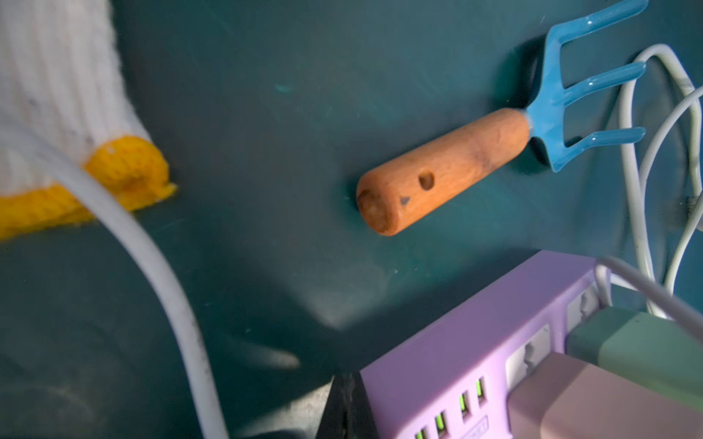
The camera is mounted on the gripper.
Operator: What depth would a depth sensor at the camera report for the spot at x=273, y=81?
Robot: That's 78 mm.
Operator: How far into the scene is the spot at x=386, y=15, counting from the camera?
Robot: I'd say 92 mm.
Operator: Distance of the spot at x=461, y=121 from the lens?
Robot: Maybe 114 mm.
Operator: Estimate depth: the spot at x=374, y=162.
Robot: It's about 97 mm away.
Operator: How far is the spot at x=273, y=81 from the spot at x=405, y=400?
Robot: The distance is about 108 mm.
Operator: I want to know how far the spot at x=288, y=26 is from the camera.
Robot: Roughly 78 mm.
